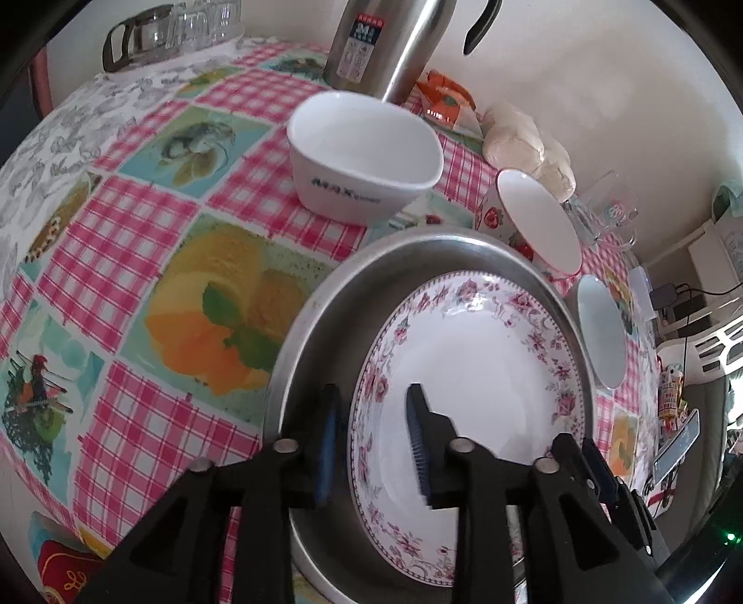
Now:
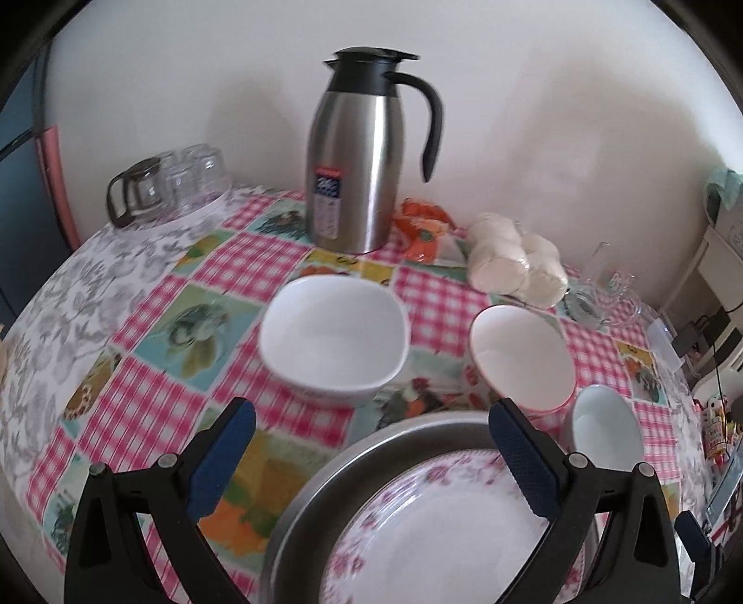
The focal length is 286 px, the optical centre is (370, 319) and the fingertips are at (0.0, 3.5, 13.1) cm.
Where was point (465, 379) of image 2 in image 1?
[483, 223]
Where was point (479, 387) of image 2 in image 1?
[499, 230]
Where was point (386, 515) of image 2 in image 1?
[415, 327]
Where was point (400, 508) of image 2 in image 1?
[428, 324]
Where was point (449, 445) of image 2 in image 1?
[482, 265]
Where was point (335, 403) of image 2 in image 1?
[348, 217]
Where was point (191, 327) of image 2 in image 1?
[189, 142]
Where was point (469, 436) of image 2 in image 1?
[498, 263]
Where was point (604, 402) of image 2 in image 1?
[600, 297]
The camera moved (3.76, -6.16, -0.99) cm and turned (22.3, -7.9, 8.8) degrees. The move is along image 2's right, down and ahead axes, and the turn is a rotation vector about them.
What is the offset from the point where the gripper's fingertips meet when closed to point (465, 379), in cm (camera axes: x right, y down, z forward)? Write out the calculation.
In image 1: (483, 223)
Lens distortion: too large to triangulate
Estimated depth ≈ 22.8 cm
Right of the camera ≈ 8.0 cm
Down from the camera ≈ 5.0 cm
From the fingertips = (right, down, depth) - fingertips = (8.0, 5.0, 22.8) - (0.0, 3.5, 13.1) = (8.0, 1.5, 9.7) cm
Between the fingers? no
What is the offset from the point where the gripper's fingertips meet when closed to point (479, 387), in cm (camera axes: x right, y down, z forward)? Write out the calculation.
In image 1: (499, 230)
Lens distortion: too large to triangulate
Estimated depth ≈ 20.5 cm
Right of the camera ≈ 8.4 cm
Down from the camera ≈ 5.2 cm
From the fingertips = (right, down, depth) - fingertips = (8.4, 5.2, 20.5) - (0.0, 3.5, 13.1) = (8.4, 1.7, 7.4) cm
Between the fingers? no
